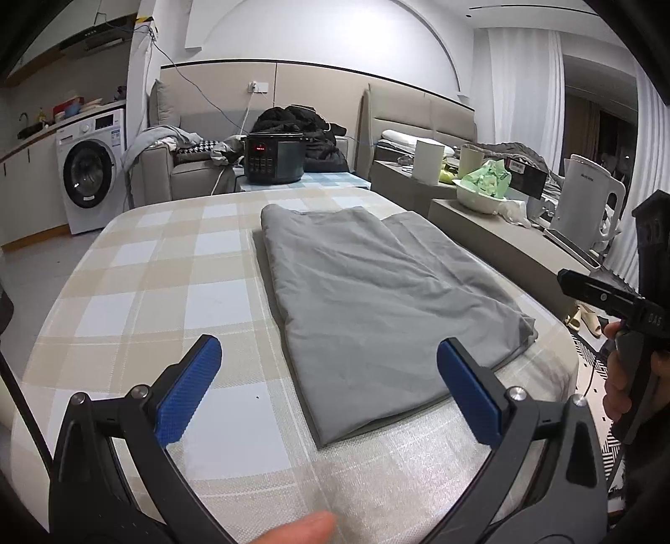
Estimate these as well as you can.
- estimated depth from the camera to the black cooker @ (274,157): 41.1 in
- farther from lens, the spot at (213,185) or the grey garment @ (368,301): The spot at (213,185)
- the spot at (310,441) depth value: 6.5 in
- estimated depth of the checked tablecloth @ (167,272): 13.1 in
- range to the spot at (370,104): 100.8 in
